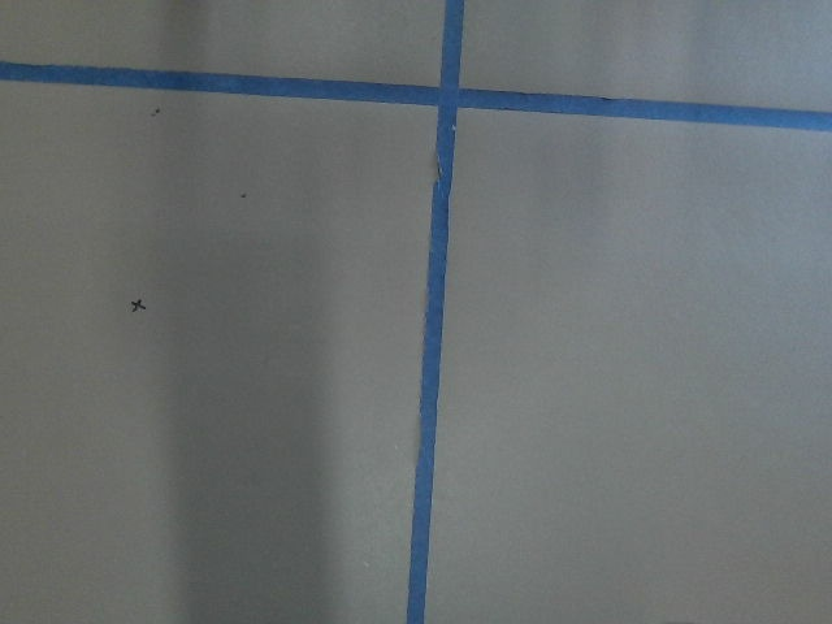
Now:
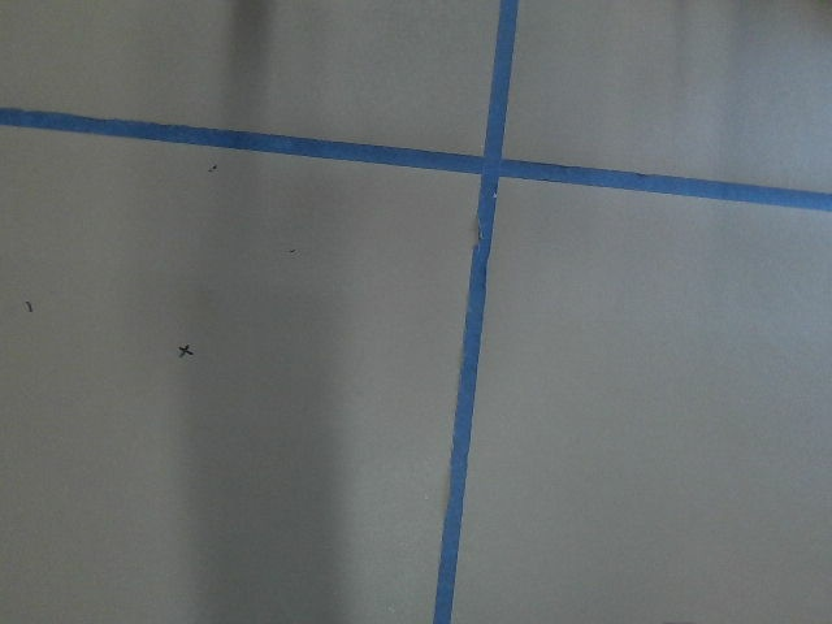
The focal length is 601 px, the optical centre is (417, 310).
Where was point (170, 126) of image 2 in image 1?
[109, 70]
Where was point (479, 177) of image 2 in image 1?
[436, 109]
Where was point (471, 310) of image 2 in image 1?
[434, 249]
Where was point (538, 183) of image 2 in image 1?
[499, 113]
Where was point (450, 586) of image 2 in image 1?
[425, 537]
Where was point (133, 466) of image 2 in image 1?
[91, 426]
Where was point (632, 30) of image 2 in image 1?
out of view
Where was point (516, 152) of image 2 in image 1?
[474, 81]
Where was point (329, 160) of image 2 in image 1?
[277, 98]
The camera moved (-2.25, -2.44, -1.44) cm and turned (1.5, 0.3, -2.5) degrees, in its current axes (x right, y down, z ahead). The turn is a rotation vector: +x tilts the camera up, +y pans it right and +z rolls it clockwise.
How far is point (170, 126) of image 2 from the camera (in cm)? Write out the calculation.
In image 1: (109, 70)
Lens distortion: small
With the camera's turn undone = (109, 70) rotated by (-1.5, -0.3, 2.5) degrees = (119, 74)
Disparity in y = 74 - 126 = -52 px
Pixels from centre = 74 - 310 = -236 px
Depth = (focal length × move down - pixels from centre × move ahead) / disparity = (601 × (-2.44) - (-236) × (-1.44)) / (-52) = (-1466.44 - 339.84) / (-52) = -1806.28 / (-52) = 34.7 cm
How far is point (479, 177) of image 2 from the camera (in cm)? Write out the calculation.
In image 1: (436, 109)
Lens distortion: small
With the camera's turn undone = (436, 109) rotated by (-1.5, -0.3, 2.5) degrees = (441, 127)
Disparity in y = 127 - 177 = -50 px
Pixels from centre = 127 - 310 = -183 px
Depth = (focal length × move down - pixels from centre × move ahead) / disparity = (601 × (-2.44) - (-183) × (-1.44)) / (-50) = (-1466.44 - 263.52) / (-50) = -1729.96 / (-50) = 34.6 cm
